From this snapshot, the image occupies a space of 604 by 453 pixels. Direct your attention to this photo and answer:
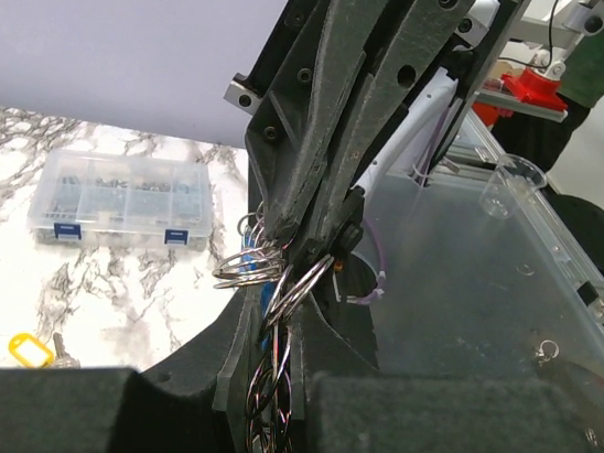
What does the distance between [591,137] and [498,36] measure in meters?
2.201

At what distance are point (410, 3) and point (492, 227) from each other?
68.4cm

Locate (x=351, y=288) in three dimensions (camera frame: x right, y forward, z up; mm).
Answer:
(64, 567, -81)

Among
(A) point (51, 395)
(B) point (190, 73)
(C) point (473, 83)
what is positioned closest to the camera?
(A) point (51, 395)

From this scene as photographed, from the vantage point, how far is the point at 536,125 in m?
1.779

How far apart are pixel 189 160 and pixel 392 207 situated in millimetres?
342

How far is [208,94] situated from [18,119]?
0.941ft

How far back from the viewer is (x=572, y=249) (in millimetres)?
787

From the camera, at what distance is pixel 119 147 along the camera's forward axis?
65.8 cm

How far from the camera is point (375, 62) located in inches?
6.43

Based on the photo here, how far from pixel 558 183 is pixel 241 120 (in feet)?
7.489

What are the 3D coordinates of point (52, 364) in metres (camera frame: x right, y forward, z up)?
(-0.234, 0.393, -0.129)

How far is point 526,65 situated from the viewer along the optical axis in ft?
4.152

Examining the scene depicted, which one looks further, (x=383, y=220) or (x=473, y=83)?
(x=383, y=220)

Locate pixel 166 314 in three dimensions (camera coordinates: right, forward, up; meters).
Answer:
(-0.148, 0.468, -0.097)

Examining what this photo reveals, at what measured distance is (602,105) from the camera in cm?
222.4

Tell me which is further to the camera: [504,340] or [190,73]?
[190,73]

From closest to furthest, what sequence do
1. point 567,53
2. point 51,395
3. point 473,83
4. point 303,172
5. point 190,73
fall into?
1. point 51,395
2. point 303,172
3. point 473,83
4. point 190,73
5. point 567,53

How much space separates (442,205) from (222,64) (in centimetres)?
44.5

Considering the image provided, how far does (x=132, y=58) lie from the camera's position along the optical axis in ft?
2.143

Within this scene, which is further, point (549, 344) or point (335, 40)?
point (549, 344)

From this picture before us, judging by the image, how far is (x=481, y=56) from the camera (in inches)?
19.47

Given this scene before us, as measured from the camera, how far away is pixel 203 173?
0.605 meters
